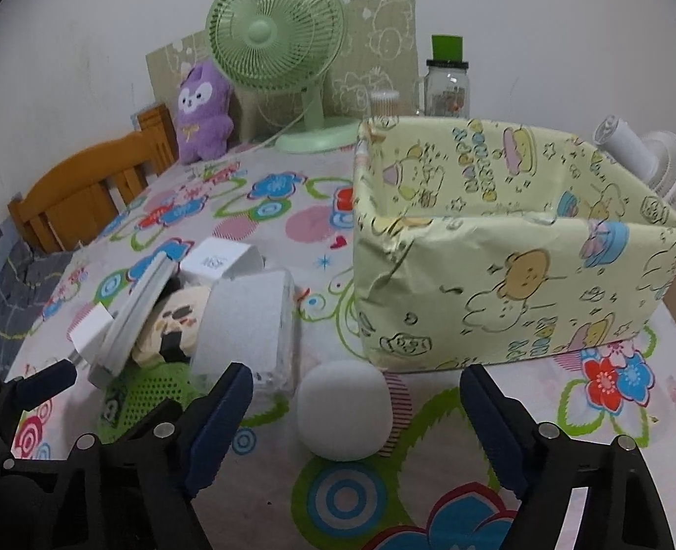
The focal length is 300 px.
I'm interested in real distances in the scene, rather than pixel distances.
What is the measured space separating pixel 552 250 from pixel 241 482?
0.17 metres

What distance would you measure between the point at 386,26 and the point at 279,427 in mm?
652

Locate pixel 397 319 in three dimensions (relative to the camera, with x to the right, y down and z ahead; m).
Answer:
(0.023, 0.017, 0.118)

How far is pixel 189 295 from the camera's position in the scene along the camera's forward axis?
0.720ft

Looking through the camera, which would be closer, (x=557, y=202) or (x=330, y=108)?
(x=557, y=202)

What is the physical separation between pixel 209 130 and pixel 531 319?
1.944 feet

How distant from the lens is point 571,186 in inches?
7.72

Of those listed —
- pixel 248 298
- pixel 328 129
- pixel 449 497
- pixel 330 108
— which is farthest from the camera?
pixel 330 108

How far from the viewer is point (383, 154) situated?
21.6cm

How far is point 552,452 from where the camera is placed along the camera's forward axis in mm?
52

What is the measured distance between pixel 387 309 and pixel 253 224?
0.23 metres

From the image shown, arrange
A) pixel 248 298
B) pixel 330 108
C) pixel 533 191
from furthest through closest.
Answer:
1. pixel 330 108
2. pixel 533 191
3. pixel 248 298

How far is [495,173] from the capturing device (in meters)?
0.21

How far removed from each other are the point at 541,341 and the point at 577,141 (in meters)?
0.19

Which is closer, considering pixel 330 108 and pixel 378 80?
pixel 378 80

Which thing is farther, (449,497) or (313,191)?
(313,191)

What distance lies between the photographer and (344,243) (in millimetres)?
260

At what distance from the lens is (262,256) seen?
0.26 m

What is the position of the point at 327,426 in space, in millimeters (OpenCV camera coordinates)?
(-6, 71, 132)

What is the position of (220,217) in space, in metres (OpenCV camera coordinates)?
(-0.138, -0.068, 0.334)

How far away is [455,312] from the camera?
108 mm

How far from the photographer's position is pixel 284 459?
0.13 m

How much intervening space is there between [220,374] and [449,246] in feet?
0.41
